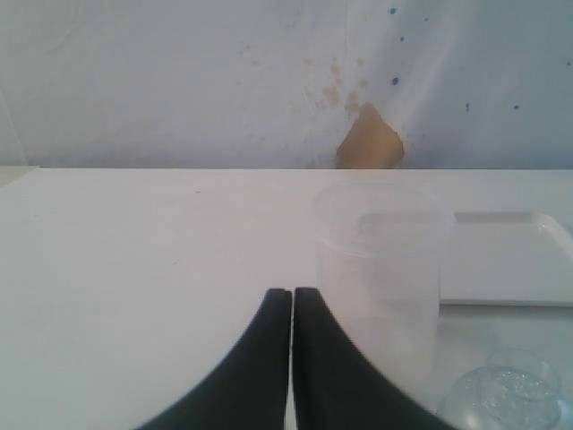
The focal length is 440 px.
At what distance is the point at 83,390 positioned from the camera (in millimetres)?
335

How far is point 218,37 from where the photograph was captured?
0.662m

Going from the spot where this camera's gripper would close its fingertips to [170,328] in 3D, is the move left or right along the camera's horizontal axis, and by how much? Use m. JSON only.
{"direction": "left", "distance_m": 0.103}

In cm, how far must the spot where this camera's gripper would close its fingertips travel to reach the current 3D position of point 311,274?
33.8

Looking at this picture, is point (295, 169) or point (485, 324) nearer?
point (485, 324)

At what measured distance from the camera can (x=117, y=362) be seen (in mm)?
358

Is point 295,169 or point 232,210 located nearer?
point 232,210

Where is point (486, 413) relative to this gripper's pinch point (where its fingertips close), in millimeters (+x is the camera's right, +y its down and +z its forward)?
(132, 113, 177)

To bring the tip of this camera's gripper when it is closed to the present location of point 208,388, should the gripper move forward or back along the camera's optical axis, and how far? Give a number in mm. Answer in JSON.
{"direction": "back", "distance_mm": 49}

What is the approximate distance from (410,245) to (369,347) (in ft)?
0.277

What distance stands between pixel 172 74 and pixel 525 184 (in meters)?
0.548

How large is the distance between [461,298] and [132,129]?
57.3 cm

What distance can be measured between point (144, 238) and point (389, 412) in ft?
1.639

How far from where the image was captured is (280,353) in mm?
83

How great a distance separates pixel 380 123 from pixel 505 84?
18.7cm

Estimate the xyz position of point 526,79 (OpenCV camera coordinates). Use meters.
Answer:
(0.353, -0.170, 0.651)

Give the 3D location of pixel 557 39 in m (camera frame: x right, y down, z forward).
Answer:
(0.381, -0.218, 0.625)

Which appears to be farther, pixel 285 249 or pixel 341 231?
pixel 285 249

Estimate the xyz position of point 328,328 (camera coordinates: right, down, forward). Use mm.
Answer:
(9, 28, 92)

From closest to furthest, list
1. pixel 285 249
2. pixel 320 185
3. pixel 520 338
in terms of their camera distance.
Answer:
1. pixel 520 338
2. pixel 285 249
3. pixel 320 185

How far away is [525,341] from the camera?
14.15 inches

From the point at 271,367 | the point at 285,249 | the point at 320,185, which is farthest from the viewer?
the point at 320,185

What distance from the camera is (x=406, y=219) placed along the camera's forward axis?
298 mm

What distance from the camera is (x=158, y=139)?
0.743 m

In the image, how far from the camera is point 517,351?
0.351m

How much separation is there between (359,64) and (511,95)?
0.758 ft

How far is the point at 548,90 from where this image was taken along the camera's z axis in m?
0.656
